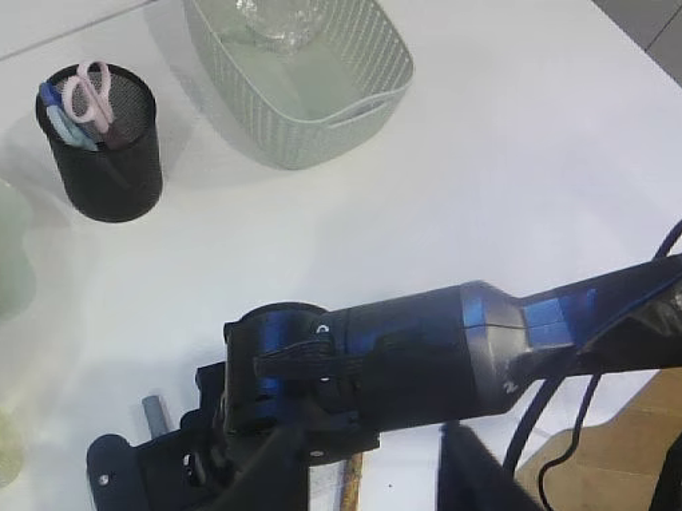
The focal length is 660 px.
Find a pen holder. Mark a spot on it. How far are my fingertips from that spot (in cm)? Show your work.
Where the fingertips would meet: at (375, 472), depth ~ 12.0 cm
Pen holder: at (102, 149), depth ~ 51.0 cm
Ahead = object depth - fingertip depth = 51.0 - 12.0 = 39.0 cm
Right of the fingertips ~ -20.3 cm
Down from the fingertips ~ -14.7 cm
Total distance = sqrt(ahead**2 + right**2 + down**2) = sqrt(39.0**2 + (-20.3)**2 + (-14.7)**2) = 46.4 cm
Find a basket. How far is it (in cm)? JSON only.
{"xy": [302, 80], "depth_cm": 67.2}
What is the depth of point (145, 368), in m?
0.526
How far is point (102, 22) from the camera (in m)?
0.649
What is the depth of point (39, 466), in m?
0.482
